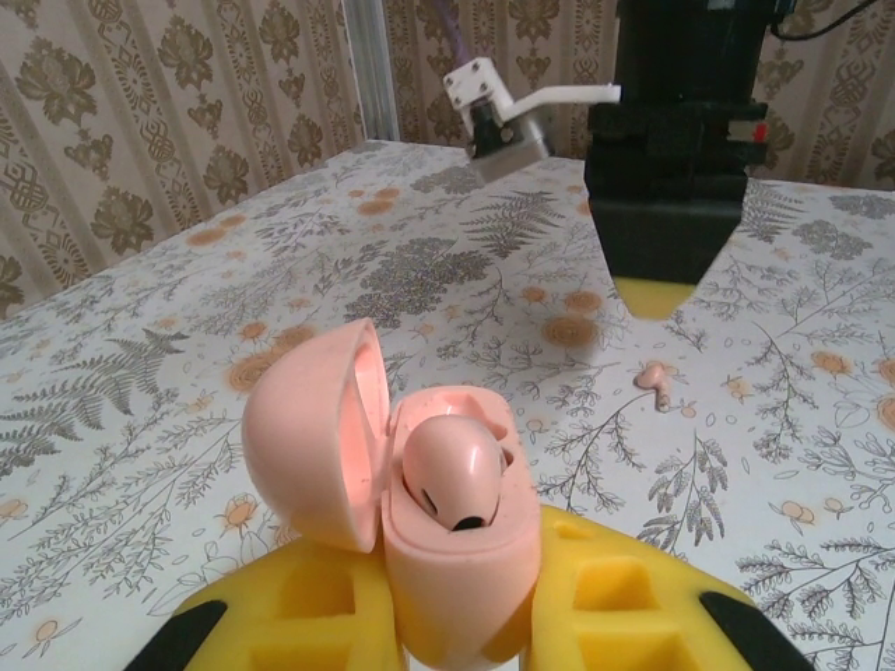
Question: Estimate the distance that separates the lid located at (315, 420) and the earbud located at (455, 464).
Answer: 1.7 centimeters

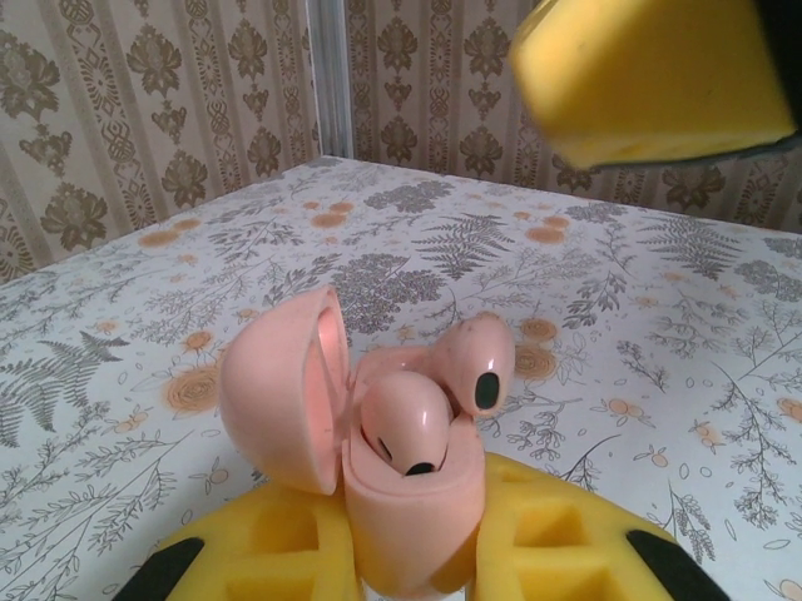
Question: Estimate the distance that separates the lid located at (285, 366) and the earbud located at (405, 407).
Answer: 1.7 centimeters

